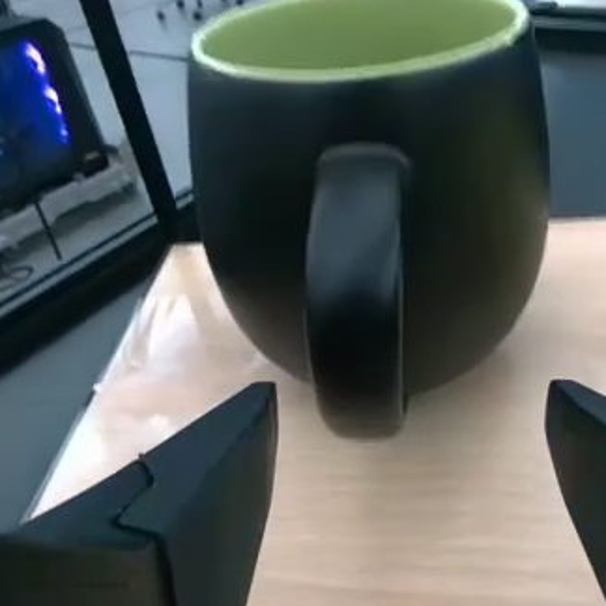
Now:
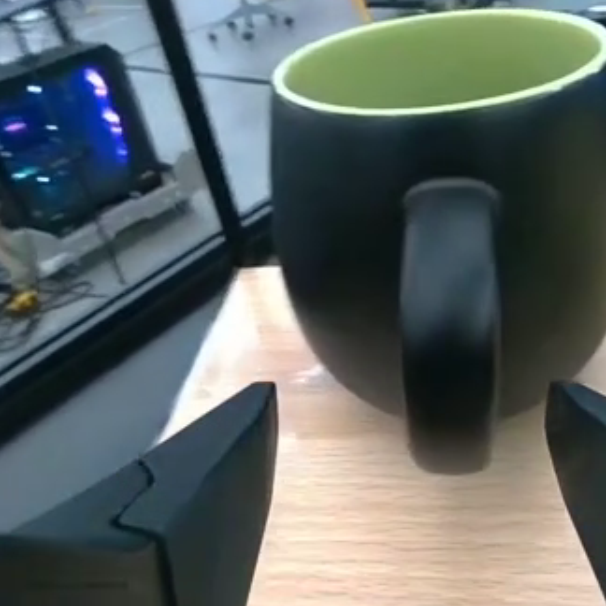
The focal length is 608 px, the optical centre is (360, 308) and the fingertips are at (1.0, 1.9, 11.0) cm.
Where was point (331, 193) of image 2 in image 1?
[246, 159]
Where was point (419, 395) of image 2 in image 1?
[327, 361]
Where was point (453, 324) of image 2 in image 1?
[358, 291]
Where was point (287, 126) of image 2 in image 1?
[202, 91]
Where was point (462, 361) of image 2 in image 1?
[368, 328]
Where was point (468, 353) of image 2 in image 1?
[373, 320]
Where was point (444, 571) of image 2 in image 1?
[363, 540]
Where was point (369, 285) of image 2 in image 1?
[284, 252]
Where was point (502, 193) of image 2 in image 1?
[412, 160]
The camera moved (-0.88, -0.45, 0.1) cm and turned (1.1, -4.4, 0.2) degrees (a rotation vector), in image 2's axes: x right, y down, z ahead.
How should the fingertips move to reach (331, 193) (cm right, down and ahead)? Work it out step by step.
Same point in image 1: (246, 159)
Lens distortion: small
With the camera's turn undone = (246, 159) rotated by (-1.1, 4.4, -0.2) degrees = (294, 173)
Disparity in x = 294 - 331 = -37 px
Pixels from centre = 294 - 360 = -66 px
Depth = (focal length * move right - pixels from centre * move ahead) / disparity = (608 * (-0.88) - (-66) * 0.1) / (-37) = (-535.04 - (-6.6)) / (-37) = -528.44 / (-37) = 14.3 cm
Right of the camera = (x - centre x) * depth / focal length = (331 - 360) * 14.3 / 608 = -0.7 cm
Down from the camera = (y - centre y) * depth / focal length = (193 - 308) * 14.3 / 608 = -2.7 cm
From the fingertips = (right, down, depth) - fingertips = (-0.7, -2.7, 14.3) - (1.0, 1.9, 11.0) = (-1.7, -4.6, 3.3) cm
Between the fingers? no
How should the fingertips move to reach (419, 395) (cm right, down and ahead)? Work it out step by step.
Same point in image 1: (327, 361)
Lens distortion: small
With the camera's turn undone = (327, 361) rotated by (-1.1, 4.4, -0.2) degrees = (374, 373)
Disparity in x = 374 - 419 = -45 px
Pixels from centre = 374 - 360 = 14 px
Depth = (focal length * move right - pixels from centre * move ahead) / disparity = (608 * (-0.88) - 14 * 0.1) / (-45) = (-535.04 - 1.4) / (-45) = -536.44 / (-45) = 11.9 cm
Right of the camera = (x - centre x) * depth / focal length = (419 - 360) * 11.9 / 608 = 1.2 cm
Down from the camera = (y - centre y) * depth / focal length = (395 - 308) * 11.9 / 608 = 1.7 cm
From the fingertips = (right, down, depth) - fingertips = (1.2, 1.7, 11.9) - (1.0, 1.9, 11.0) = (0.2, -0.2, 0.9) cm
Between the fingers? maybe
